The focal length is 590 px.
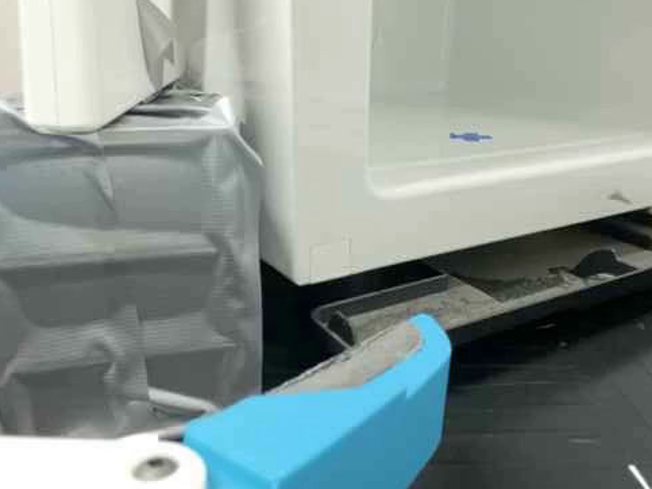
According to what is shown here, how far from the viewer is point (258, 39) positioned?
0.721 feet

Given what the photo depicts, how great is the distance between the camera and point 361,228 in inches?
9.47

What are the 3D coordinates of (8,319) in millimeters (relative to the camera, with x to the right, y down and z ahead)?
(-98, 23, 188)

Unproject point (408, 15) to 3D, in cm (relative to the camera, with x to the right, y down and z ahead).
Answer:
(7.3, -20.1, 52.1)

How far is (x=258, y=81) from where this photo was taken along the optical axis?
0.23m

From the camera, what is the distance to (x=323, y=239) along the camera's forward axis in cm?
23.3

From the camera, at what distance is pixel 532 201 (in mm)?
288

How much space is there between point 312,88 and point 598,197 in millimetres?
184

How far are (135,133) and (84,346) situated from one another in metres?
0.07

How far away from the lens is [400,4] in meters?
0.52

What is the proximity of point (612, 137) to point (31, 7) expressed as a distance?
324 mm

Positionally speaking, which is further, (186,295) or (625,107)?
(625,107)

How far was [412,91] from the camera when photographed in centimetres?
54.4

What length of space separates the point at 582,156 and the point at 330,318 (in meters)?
0.17

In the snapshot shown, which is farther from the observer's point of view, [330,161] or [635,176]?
[635,176]

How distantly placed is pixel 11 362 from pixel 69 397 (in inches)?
0.84

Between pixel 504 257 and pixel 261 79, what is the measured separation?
0.518 ft

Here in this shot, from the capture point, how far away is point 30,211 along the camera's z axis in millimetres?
178

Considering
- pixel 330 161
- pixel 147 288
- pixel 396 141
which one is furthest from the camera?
pixel 396 141

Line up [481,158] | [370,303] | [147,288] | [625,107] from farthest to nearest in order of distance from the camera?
[625,107] → [481,158] → [370,303] → [147,288]

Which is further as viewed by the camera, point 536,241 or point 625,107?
point 625,107

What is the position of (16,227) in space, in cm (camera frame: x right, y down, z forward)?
(-9.1, -0.5, 17.9)

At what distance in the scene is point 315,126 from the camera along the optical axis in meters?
0.22
